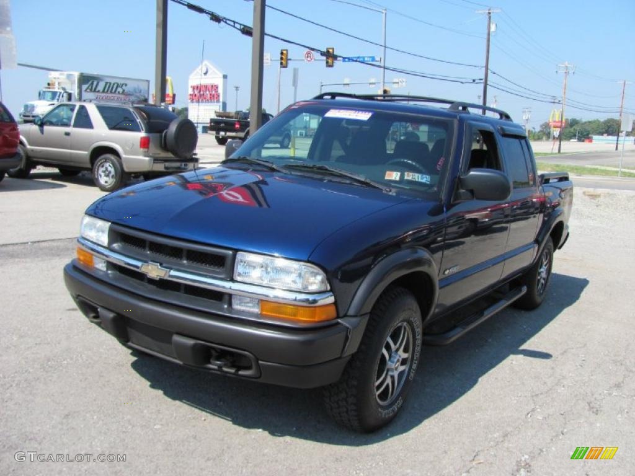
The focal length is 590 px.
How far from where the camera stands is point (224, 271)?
9.39 ft

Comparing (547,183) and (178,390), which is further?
(547,183)

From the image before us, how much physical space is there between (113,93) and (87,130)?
34.6 meters

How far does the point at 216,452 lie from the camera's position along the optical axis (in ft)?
9.80

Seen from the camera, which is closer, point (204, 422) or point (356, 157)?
point (204, 422)

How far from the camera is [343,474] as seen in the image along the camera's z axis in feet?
9.52

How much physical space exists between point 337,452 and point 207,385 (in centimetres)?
101

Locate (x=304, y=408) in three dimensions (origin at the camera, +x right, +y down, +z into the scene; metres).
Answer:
(-0.08, 1.02, 3.54)

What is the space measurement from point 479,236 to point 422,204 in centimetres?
79

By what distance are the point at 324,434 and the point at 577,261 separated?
6.76m

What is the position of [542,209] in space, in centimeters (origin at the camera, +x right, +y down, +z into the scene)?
(214, -27, 564)

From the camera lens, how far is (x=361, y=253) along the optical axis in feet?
9.76

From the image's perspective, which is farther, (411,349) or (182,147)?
(182,147)

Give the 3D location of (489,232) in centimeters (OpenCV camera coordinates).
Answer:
(127, -4, 439)

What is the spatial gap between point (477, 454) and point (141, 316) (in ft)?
6.30

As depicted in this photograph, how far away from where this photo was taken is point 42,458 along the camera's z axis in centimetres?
282

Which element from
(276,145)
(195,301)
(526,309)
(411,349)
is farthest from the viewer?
(526,309)

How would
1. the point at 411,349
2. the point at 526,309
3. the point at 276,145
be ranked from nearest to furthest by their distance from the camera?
the point at 411,349 < the point at 276,145 < the point at 526,309

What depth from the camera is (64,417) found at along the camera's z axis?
10.5 feet

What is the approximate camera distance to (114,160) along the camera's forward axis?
11914 millimetres

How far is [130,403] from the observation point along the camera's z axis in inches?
134

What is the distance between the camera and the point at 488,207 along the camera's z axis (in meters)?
4.33

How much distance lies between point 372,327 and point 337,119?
6.16ft
